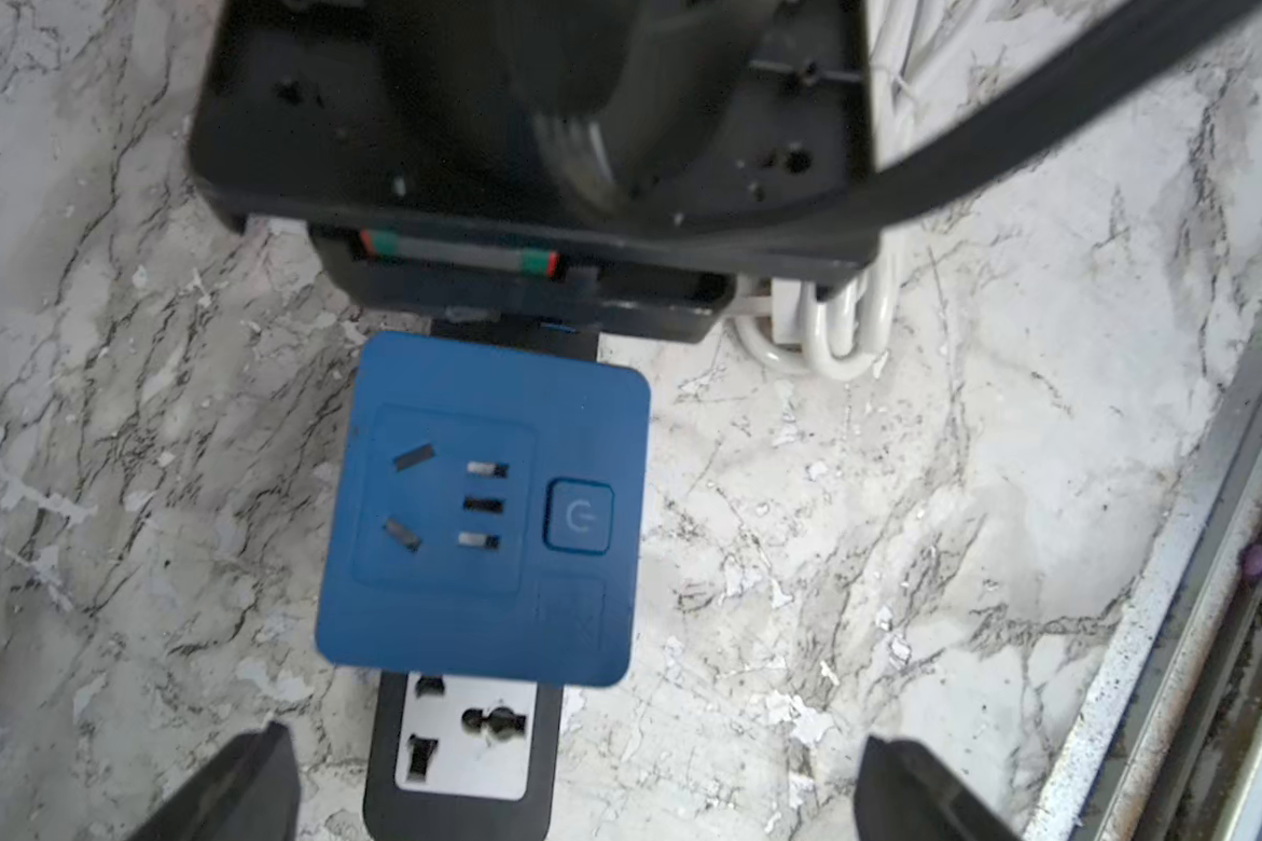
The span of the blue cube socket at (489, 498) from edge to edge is 5.7 centimeters.
